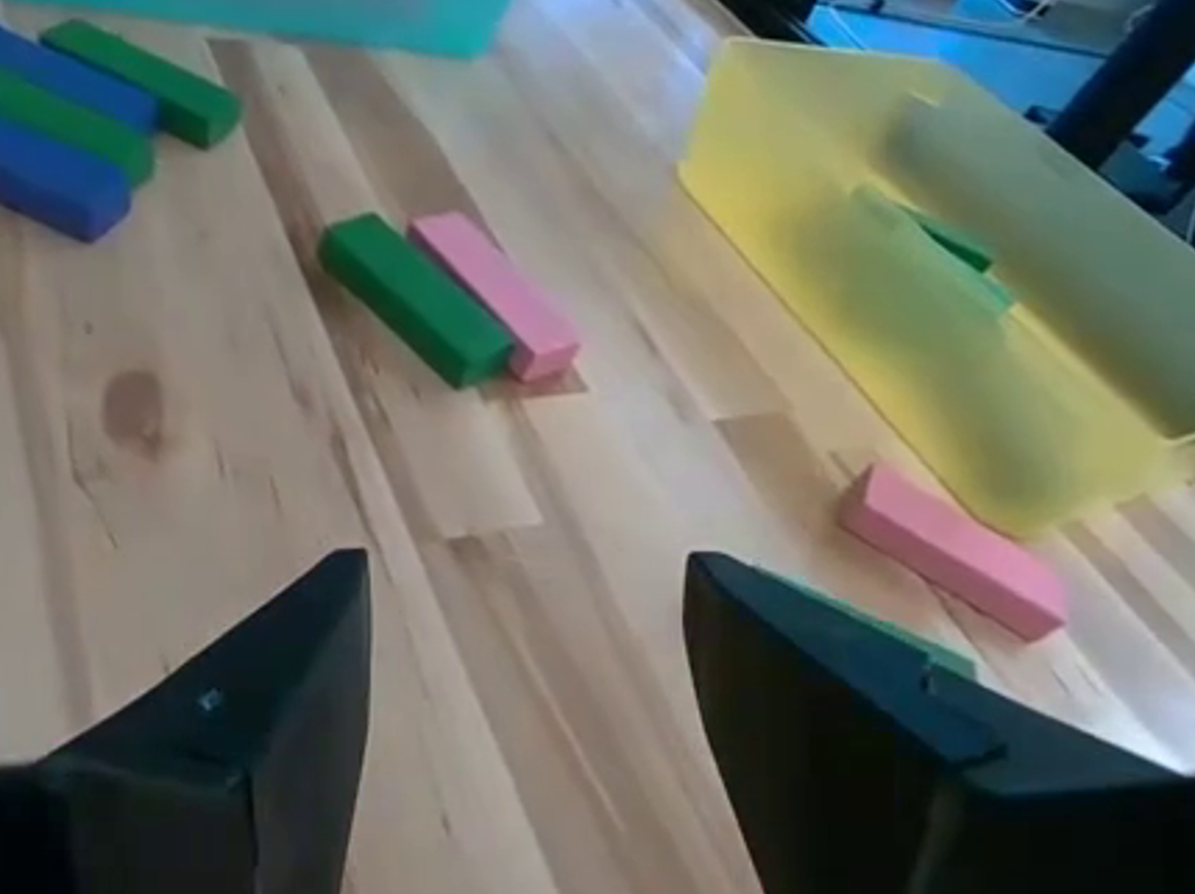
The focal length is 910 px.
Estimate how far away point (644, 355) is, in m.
0.346
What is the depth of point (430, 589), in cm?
24.5
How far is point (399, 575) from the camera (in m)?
0.245
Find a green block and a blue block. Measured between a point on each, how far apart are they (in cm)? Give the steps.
Green block: at (383, 268), depth: about 31.1 cm
Blue block: at (37, 176), depth: about 28.7 cm
Difference in the image plane: about 11.1 cm
Depth difference = 31.1 - 28.7 = 2.4 cm
Distance = sqrt(difference in the image plane^2 + depth difference^2) = sqrt(11.1^2 + 2.4^2) = 11.4 cm
